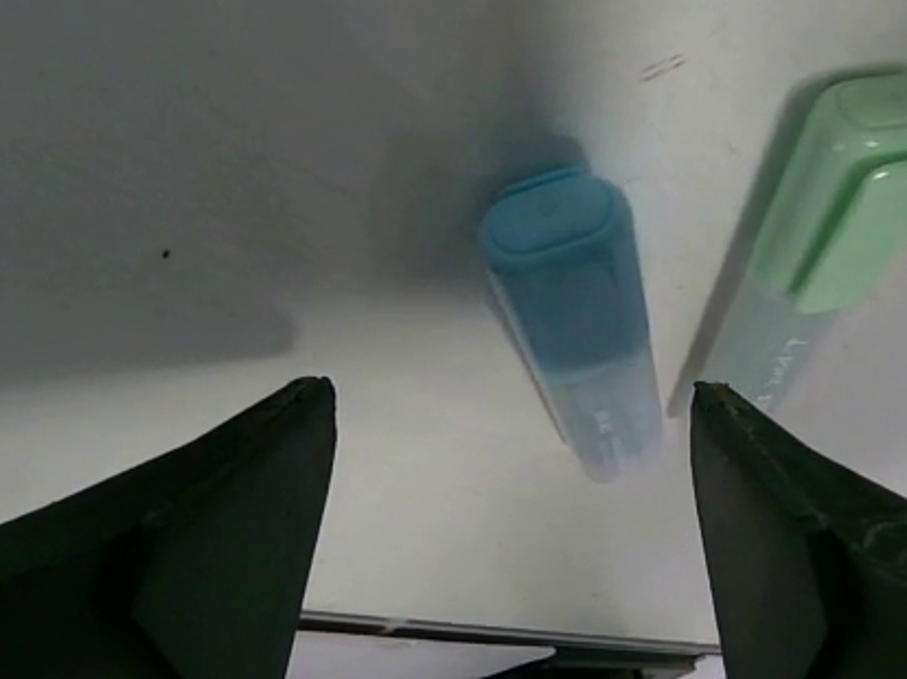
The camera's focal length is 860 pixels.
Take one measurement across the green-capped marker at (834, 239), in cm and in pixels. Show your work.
Real size ≈ 2.4 cm
Edge pixels: (769, 207), (887, 266)
Apparent size = √((887 − 769)² + (266 − 207)²) = 132 px
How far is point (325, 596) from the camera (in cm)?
28.3
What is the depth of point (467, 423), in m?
0.202
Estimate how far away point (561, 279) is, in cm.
13.0
